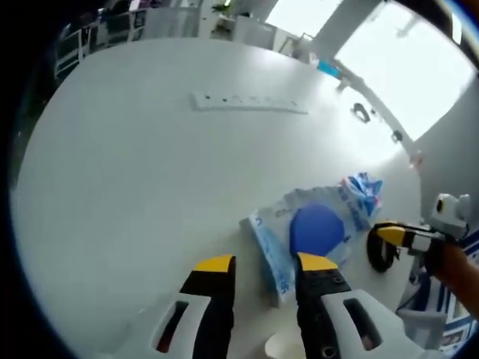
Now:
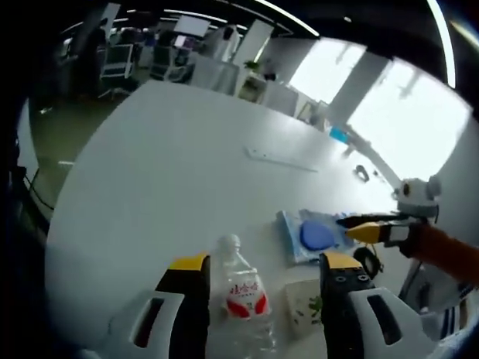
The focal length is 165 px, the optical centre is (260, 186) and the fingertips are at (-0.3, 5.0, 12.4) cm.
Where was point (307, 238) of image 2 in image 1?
[301, 240]
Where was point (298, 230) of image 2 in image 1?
[285, 235]
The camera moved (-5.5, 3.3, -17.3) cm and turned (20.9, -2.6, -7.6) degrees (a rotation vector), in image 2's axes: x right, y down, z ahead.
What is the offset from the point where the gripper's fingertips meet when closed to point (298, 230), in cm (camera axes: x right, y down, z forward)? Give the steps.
Same point in image 1: (285, 235)
Lens distortion: small
Corrected for the turn = (285, 235) rotated by (-20.9, 2.6, 7.6) degrees = (286, 317)
Shift in y = 317 - 230 = 87 px
Pixels from centre = 317 - 186 = 131 px
Depth = (focal length * move down - pixels from centre * move ahead) / shift = (165 * 3.3 - 131 * (-17.3)) / 87 = (544.5 - (-2266.3)) / 87 = 2810.8 / 87 = 32.3 cm
Right of the camera ~ 7.8 cm
Down from the camera ~ 9.1 cm
From the fingertips = (right, down, depth) - fingertips = (7.8, 9.1, 32.3) - (-0.3, 5.0, 12.4) = (8.1, 4.1, 19.9) cm
Between the fingers? no
